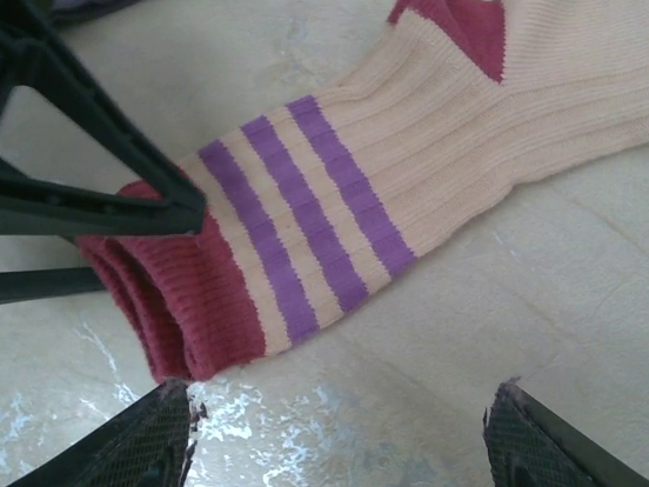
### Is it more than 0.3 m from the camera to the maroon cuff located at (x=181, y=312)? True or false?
false

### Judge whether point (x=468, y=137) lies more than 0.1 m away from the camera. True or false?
true

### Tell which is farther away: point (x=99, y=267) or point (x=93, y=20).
point (x=93, y=20)

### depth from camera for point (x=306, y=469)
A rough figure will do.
0.16 m

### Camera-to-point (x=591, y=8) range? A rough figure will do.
0.20 m

